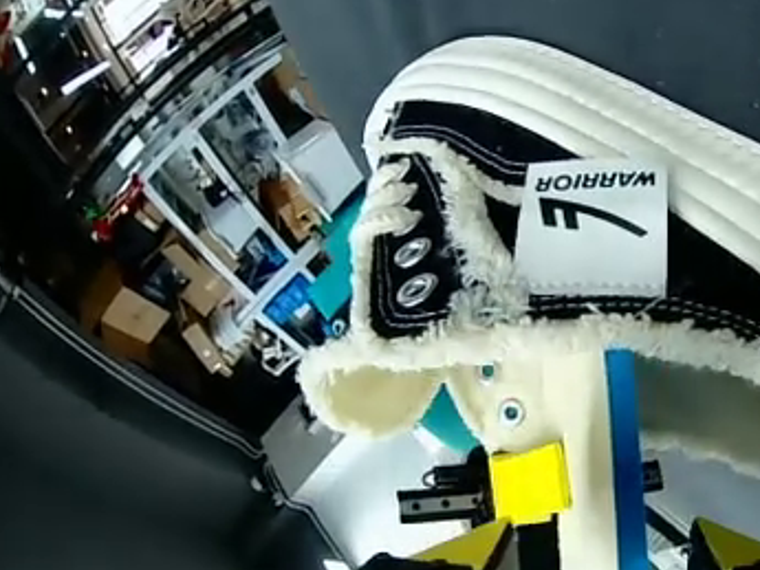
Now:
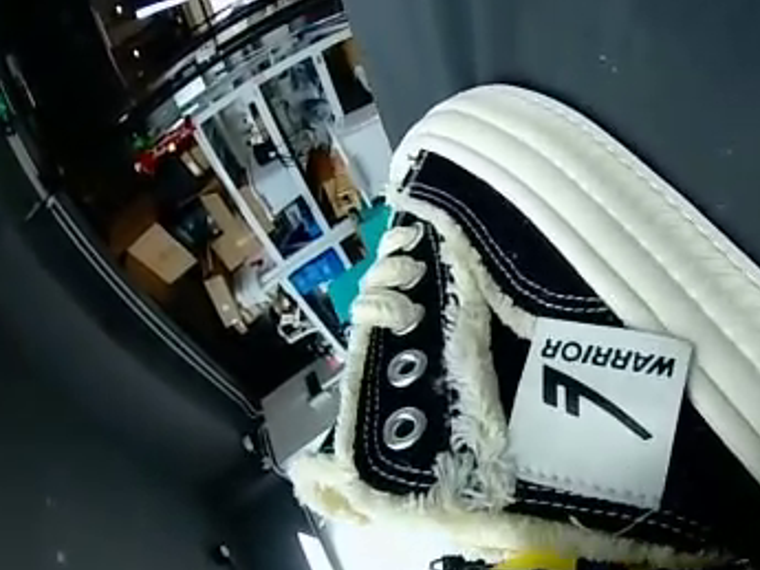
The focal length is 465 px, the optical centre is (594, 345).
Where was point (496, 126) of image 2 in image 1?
[461, 64]
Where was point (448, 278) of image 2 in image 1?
[440, 181]
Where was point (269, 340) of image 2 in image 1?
[256, 377]
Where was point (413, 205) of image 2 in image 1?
[397, 145]
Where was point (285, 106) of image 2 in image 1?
[227, 144]
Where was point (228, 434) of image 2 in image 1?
[235, 479]
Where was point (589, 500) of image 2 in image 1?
[600, 298]
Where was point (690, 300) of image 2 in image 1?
[656, 145]
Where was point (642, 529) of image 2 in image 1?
[655, 312]
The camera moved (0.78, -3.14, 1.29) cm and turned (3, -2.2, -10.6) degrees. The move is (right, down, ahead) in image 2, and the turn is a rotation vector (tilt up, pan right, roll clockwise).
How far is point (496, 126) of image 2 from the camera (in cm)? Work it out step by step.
Same point in image 1: (461, 64)
Lens distortion: too large to triangulate
Depth by eye ~ 13.4 cm
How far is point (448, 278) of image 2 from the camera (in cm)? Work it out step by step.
Same point in image 1: (440, 181)
Lens distortion: too large to triangulate
Depth by eye ~ 12.3 cm
